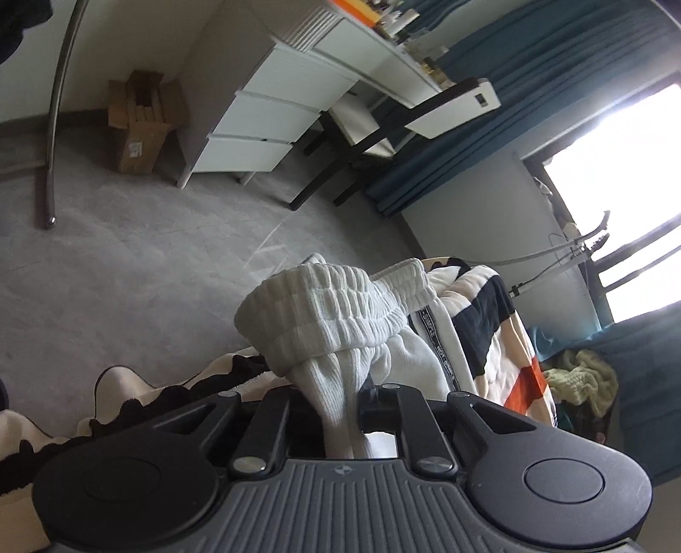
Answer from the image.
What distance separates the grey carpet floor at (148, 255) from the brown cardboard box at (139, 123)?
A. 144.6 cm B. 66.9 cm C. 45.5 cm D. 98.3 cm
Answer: C.
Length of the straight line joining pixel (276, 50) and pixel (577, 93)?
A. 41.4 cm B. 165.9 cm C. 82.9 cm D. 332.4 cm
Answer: B.
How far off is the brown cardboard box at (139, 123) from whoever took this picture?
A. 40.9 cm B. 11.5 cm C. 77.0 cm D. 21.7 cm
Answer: C.
